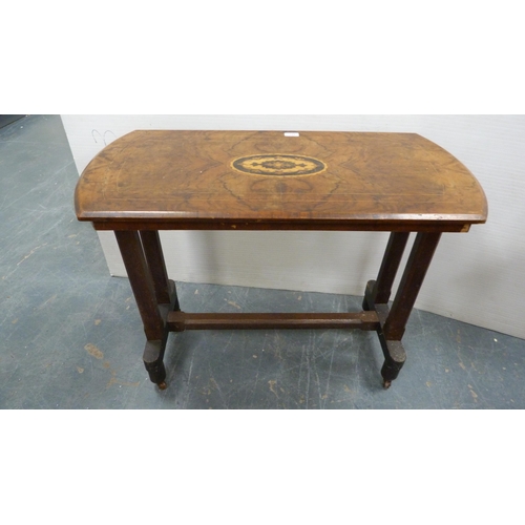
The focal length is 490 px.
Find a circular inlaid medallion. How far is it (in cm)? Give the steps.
Position in the image: (278, 165)
Endpoints: (231, 164), (326, 166)
Apparent span = sqrt((326 - 231)^2 + (166 - 164)^2) = 95 px
Physical span: about 22.5 cm
Distance from the camera = focal length * physical span / apparent span = 490 * 22.5 / 95 = 116.1 cm
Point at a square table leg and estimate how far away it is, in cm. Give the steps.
Position in the image: (150, 295)
Endpoints: (140, 232), (163, 387)
Apparent span = sqrt((163 - 140)^2 + (387 - 232)^2) = 157 px
Physical span: about 45.0 cm
Distance from the camera = focal length * physical span / apparent span = 490 * 45.0 / 157 = 140.4 cm
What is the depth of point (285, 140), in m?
1.295
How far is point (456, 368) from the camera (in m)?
1.560
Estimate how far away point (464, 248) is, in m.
1.566
